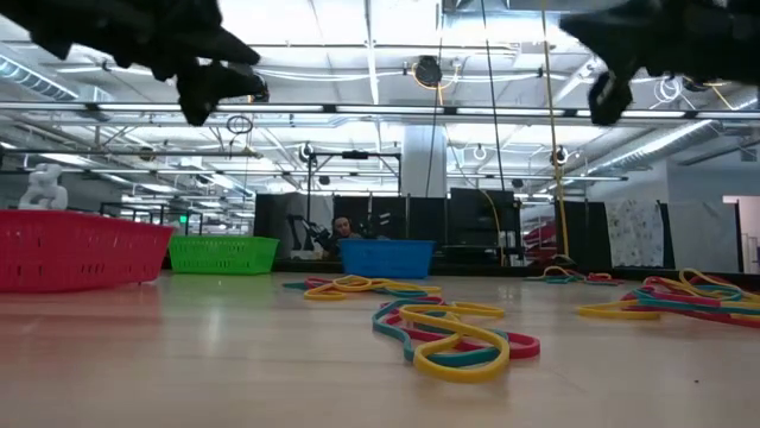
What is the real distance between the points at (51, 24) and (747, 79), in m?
0.660
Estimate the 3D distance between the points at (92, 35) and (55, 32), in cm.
4.6
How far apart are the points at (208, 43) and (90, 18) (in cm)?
12.0
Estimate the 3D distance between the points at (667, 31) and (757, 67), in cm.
9.0
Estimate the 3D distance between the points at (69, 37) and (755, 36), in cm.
63.3
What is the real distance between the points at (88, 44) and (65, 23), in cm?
2.3
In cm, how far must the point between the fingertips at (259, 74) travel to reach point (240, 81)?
3.1
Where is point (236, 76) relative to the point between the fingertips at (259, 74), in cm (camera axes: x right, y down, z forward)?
-3.0, -0.5, 2.2
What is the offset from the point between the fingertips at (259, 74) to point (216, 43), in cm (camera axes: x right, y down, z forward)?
-2.9, -1.7, -3.1
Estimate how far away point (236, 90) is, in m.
0.393
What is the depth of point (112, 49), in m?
0.374
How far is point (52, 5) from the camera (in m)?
0.361
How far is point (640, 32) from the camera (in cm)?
34.2
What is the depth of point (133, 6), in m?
0.313
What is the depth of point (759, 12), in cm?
36.2
